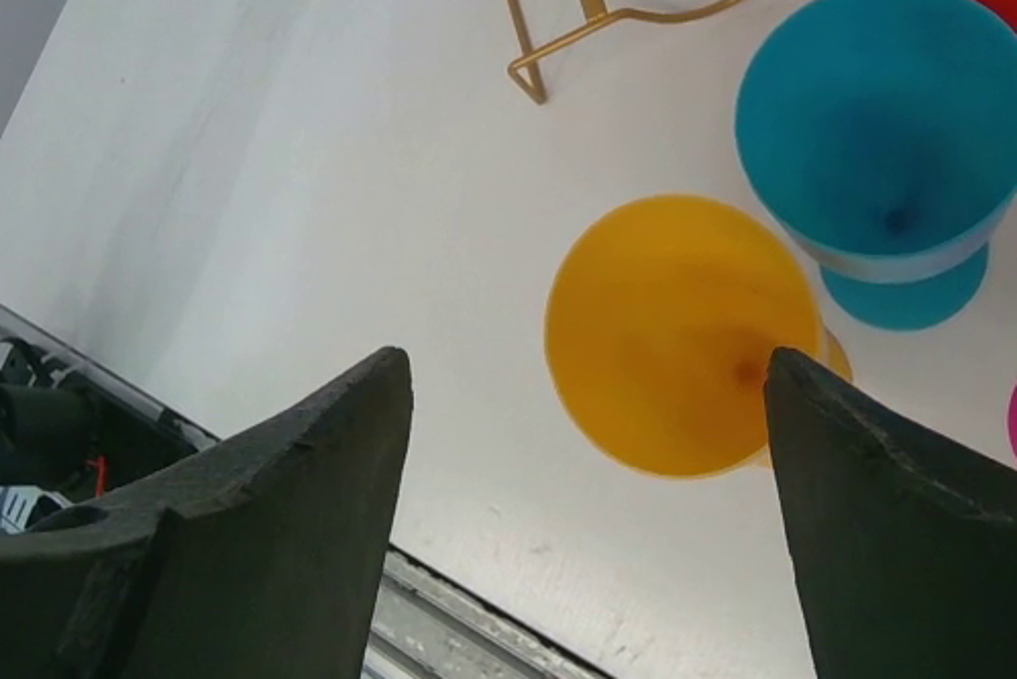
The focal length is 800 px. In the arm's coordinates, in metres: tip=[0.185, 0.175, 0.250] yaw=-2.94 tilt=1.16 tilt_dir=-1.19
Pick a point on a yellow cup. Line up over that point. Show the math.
Yellow cup: pixel (677, 296)
Spot straight below the gripper: (782, 419)
Offset right in the picture: about -0.019 m
Offset up in the picture: about 0.039 m
Picture right, in the arm's axes = (cos(yaw), sin(yaw)) = (cos(-2.94), sin(-2.94)) = (-0.980, -0.200)
Picture up, in the arm's axes = (-sin(yaw), cos(yaw)) = (0.200, -0.980)
Move = offset right * picture right + offset up * picture up = -0.019 * (-0.980, -0.200) + 0.039 * (0.200, -0.980) = (0.026, -0.034) m
Goal = tip + move = (0.185, 0.175) + (0.026, -0.034) = (0.211, 0.141) m
Distance to move = sqrt(0.026^2 + (-0.034)^2) = 0.043 m
Lined up before moving (within 0.02 m)? 0.043 >= 0.02, so no
